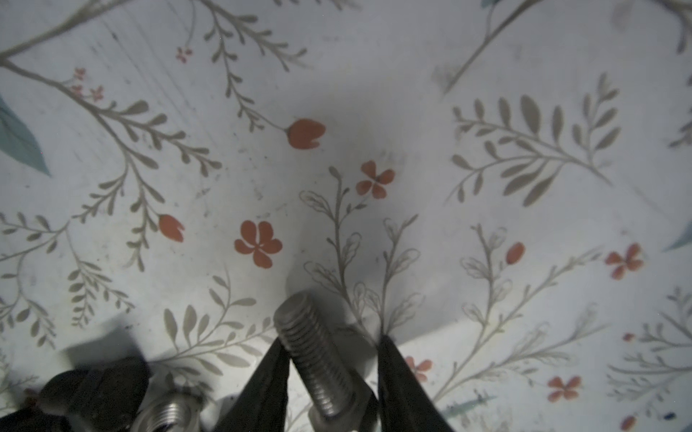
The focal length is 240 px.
The screw seen at [318, 359] is how far from the spot at [606, 223]? A rough figure will do. Answer: 11 centimeters
Guess how far the spot at [149, 52] is from the lens. A rough figure will do. Answer: 7 centimeters
Where along the depth axis is the spot at [243, 228], counting from the camera? A rough figure will do. Answer: 9 centimeters
Which is the more faraway one, the spot at [292, 391] or the spot at [182, 150]? Answer: The spot at [292, 391]
Is the spot at [606, 223] in excess of 5 centimeters from the lens? Yes or no? Answer: Yes
depth of the screw seen at [318, 359]
A rough figure will do. Answer: 8 centimeters
Give me the range from the camera to the spot at [326, 202]. A rough figure will do. Answer: 8 centimeters
